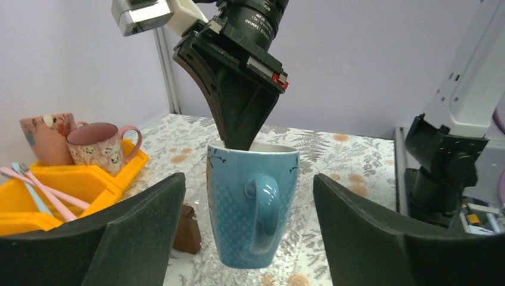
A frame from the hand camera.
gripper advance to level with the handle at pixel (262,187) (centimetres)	0.8
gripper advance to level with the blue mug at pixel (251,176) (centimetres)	2.4
